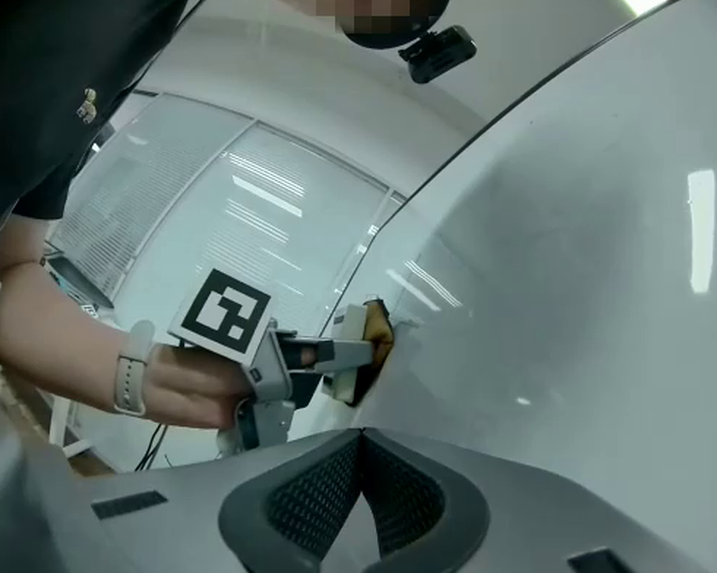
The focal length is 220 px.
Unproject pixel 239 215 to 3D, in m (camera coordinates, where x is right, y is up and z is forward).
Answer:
(-0.633, 0.387, 1.103)

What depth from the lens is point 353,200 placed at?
4.132 ft

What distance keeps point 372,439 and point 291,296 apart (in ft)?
3.621

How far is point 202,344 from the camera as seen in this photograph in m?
0.133

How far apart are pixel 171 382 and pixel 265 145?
56.23 inches

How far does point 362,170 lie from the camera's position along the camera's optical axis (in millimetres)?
1285

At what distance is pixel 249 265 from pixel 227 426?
107.0cm

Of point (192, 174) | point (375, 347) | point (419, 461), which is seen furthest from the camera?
point (192, 174)

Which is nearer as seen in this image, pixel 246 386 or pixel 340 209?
pixel 246 386

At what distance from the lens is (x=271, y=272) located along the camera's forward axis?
1.123m

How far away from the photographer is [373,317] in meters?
0.238

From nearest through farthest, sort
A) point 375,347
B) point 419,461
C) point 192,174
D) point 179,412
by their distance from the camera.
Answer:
1. point 419,461
2. point 179,412
3. point 375,347
4. point 192,174

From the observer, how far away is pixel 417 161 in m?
1.384

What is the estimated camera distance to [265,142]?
1172mm

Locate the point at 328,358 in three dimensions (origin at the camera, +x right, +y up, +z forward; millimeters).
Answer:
(-28, -66, 194)

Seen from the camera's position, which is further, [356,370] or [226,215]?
[226,215]

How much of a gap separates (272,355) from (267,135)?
1.484 m

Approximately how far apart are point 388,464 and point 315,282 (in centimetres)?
112.1

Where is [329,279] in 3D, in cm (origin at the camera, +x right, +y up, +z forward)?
(-15.2, 3.6, 118.0)

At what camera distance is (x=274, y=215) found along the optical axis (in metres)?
1.148

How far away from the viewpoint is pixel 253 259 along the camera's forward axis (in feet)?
3.623

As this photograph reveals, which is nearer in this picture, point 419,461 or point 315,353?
point 419,461

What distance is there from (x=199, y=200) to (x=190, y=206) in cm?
5.8
